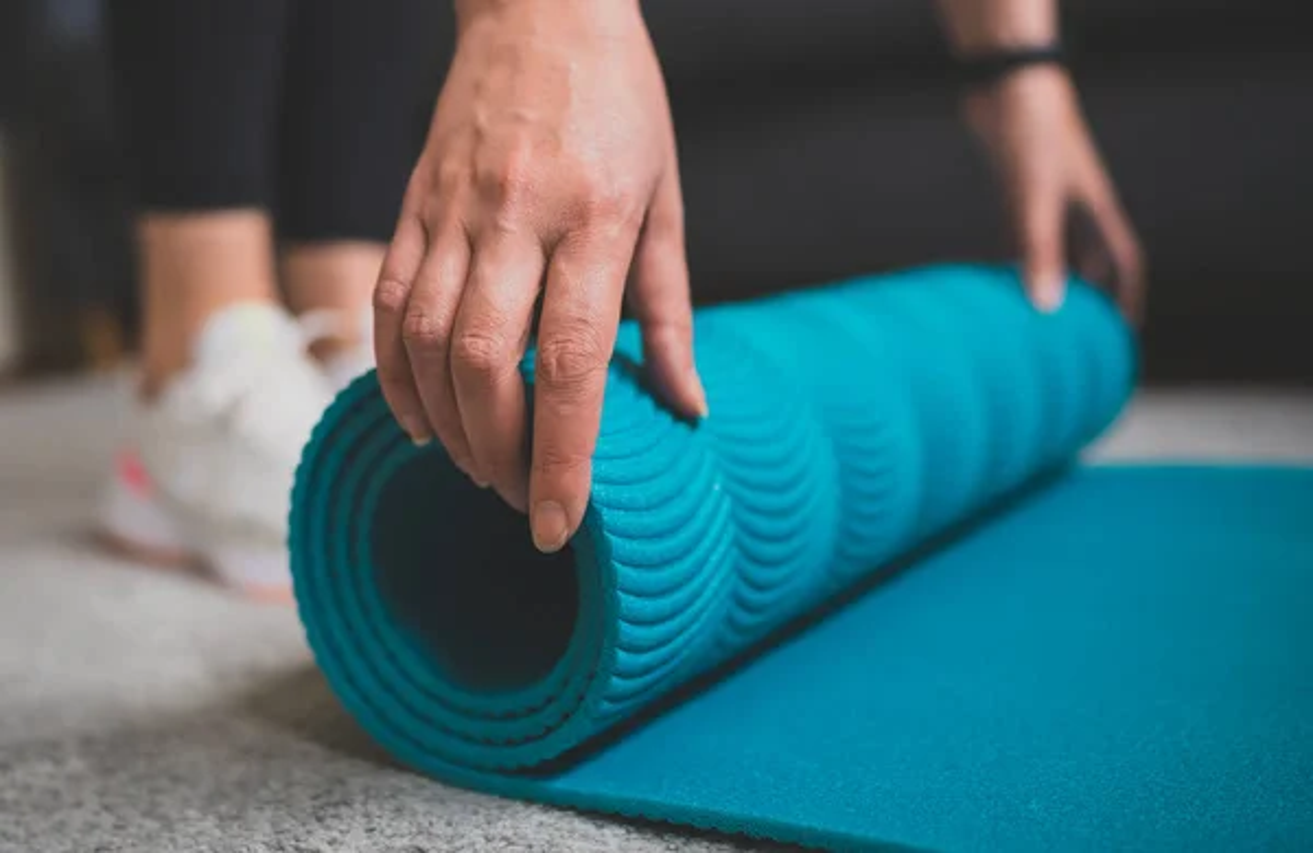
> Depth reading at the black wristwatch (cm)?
109.1 cm.
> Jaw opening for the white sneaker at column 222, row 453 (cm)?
8.0 cm.
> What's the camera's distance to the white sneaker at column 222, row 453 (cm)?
97.9 cm.
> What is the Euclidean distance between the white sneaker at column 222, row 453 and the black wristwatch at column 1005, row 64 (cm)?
46.3 cm.
